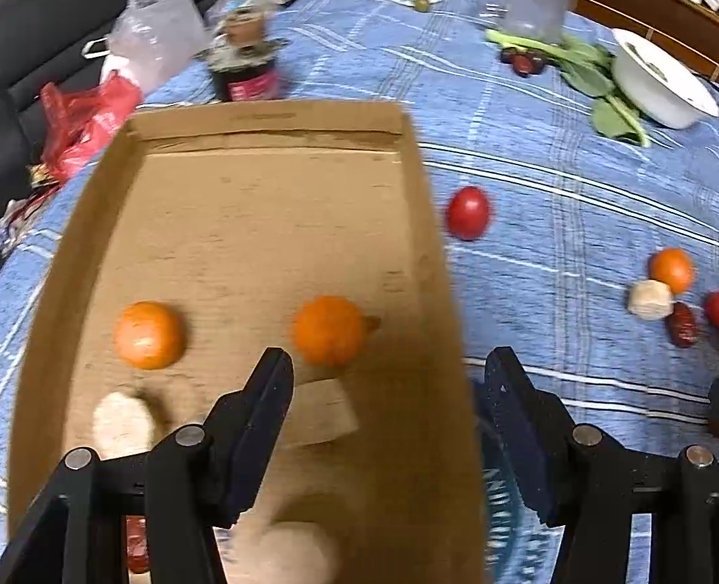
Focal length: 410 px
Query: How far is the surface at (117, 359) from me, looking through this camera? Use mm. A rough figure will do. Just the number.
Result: 190
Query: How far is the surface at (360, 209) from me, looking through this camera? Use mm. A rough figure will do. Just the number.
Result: 250
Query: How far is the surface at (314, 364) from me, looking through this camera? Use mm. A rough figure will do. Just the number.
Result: 197
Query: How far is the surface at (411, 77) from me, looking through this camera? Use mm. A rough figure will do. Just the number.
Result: 333
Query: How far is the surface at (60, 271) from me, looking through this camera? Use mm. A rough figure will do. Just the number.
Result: 182
